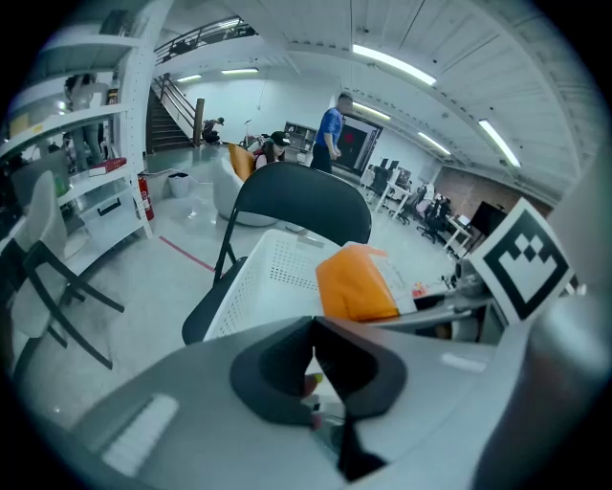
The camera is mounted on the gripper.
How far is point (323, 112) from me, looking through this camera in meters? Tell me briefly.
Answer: About 2.88 metres.
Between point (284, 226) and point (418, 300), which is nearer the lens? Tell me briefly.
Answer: The nearer one is point (418, 300).
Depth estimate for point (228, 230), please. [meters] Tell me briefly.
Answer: Approximately 0.44 metres.
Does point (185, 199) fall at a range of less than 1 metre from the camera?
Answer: nope
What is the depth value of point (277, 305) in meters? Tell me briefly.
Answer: Maybe 0.44 metres.
